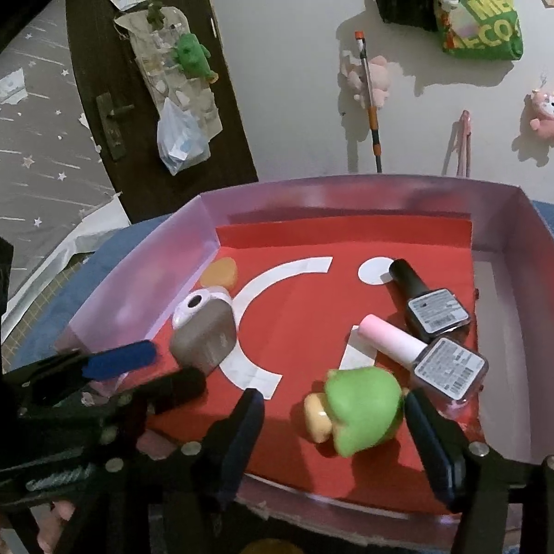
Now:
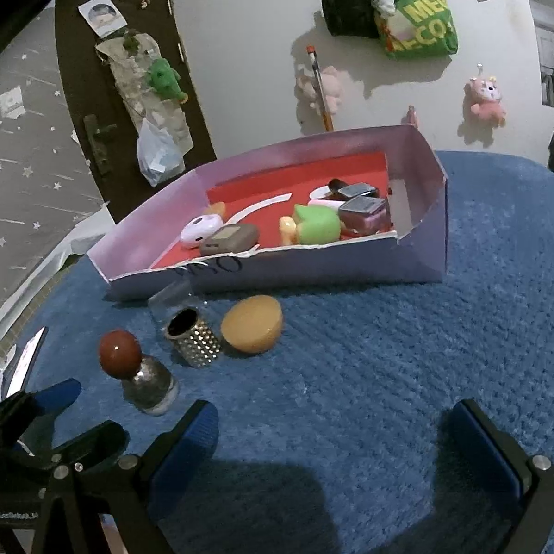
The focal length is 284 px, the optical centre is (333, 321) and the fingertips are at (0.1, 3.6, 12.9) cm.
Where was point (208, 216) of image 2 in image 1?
[209, 293]
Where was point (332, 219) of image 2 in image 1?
[392, 403]
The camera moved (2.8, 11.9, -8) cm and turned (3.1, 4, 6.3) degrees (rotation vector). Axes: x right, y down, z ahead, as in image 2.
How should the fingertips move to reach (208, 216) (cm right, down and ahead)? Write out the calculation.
Match in image 1: (209, 293)
Lens distortion: too large to triangulate
Depth ~ 28.0 cm
Right of the camera ~ -14.0 cm
Down from the camera ~ -11.7 cm
From the fingertips = (right, down, depth) - fingertips = (-14.0, -11.7, 28.0) - (0.1, 3.6, 12.9) = (-14.1, -15.3, 15.1) cm
If I closed now, would that point be between the fingertips? no
